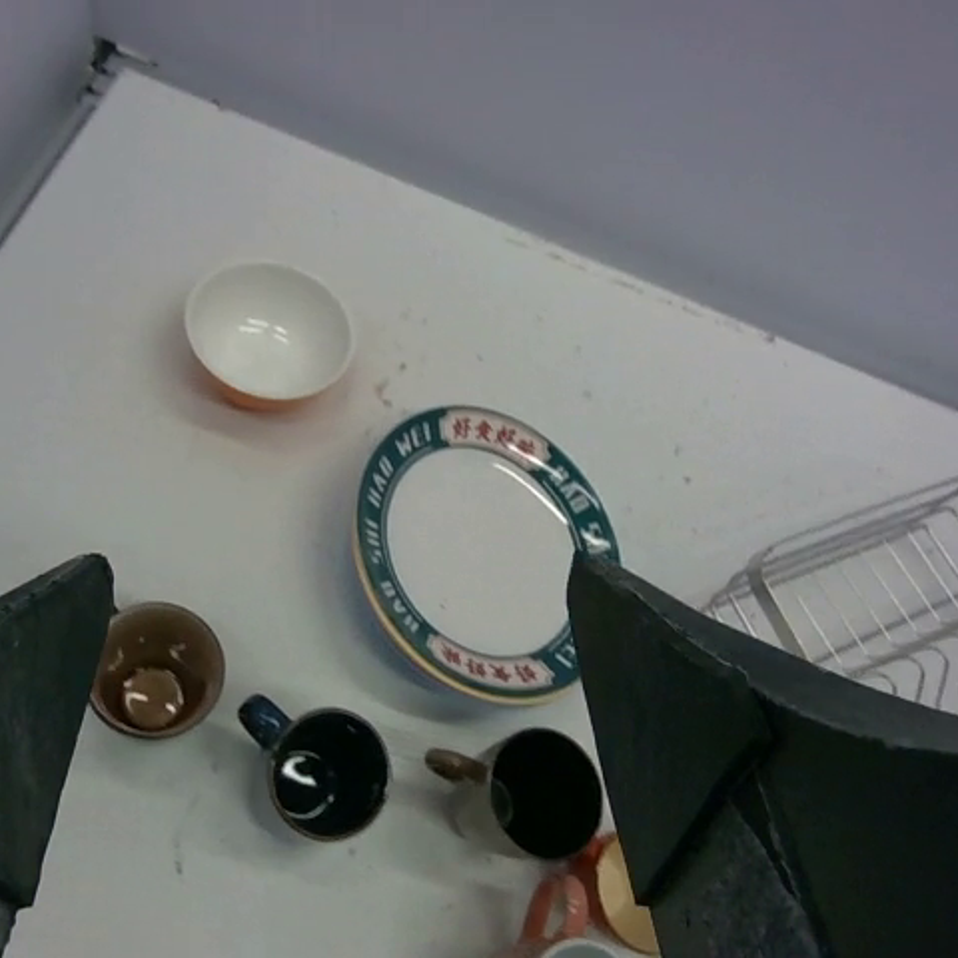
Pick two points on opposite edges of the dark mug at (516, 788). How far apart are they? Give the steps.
Real size: about 5.9 cm
Opposite edges: (506, 740), (530, 855)
Size in the image = sqrt((530 - 506)^2 + (855 - 740)^2) = 117 px
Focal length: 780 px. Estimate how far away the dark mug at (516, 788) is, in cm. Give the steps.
Distance from the camera = focal length * real size / size in the image = 780 * 5.9 / 117 = 39.3 cm
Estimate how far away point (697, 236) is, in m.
0.714
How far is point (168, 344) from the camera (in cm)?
55.8
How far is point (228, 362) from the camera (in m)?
0.541
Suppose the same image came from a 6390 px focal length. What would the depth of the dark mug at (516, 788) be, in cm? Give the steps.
Distance from the camera = focal length * real size / size in the image = 6390 * 5.9 / 117 = 322.2 cm
